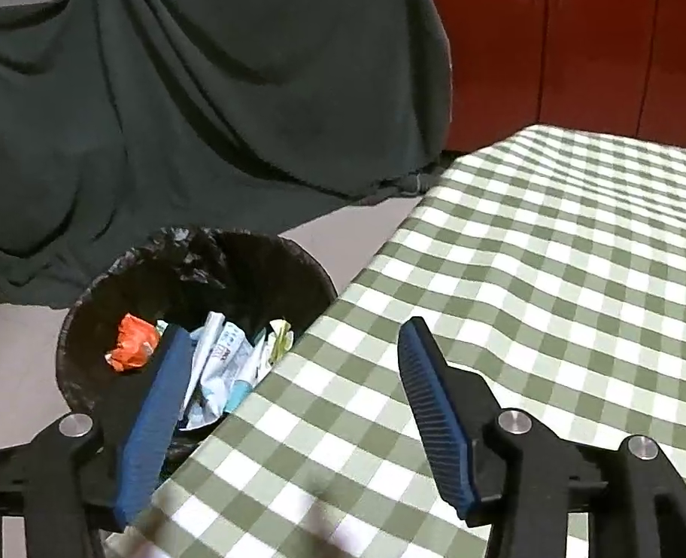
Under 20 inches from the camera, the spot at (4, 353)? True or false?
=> false
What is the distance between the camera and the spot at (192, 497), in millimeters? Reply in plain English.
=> The spot at (192, 497) sits 177 millimeters from the camera.
